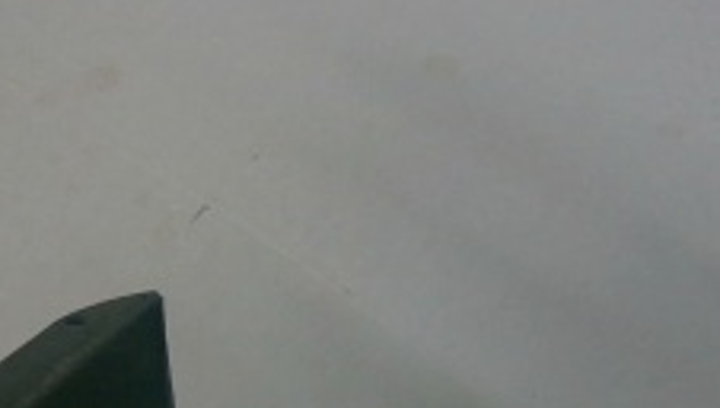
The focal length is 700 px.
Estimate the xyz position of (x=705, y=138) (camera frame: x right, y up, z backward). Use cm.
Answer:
(8.3, 1.6, -16.0)

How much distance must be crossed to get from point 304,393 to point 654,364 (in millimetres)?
76

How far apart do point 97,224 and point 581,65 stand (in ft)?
0.414

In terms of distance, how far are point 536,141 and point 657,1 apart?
5.3cm

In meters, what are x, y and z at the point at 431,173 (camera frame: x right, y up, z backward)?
(0.018, 0.007, -0.168)

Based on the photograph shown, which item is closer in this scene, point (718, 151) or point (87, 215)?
point (718, 151)

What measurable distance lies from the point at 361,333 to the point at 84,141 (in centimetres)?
9.0

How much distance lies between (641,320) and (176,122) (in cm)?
12.4

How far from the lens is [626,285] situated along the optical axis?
0.149 m

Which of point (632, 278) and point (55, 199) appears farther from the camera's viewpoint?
point (55, 199)

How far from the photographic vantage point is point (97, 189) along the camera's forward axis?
18.1 cm

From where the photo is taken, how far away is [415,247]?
0.528 feet

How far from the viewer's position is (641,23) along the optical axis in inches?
6.94

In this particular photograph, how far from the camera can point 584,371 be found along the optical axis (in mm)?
142

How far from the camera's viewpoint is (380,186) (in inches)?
6.65

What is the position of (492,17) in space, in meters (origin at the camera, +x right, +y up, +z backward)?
(0.035, 0.049, -0.184)

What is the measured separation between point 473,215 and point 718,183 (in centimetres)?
5.8

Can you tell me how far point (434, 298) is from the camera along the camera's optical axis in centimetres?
15.5

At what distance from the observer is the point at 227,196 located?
0.175m

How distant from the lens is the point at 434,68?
7.11 inches

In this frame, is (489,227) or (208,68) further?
(208,68)
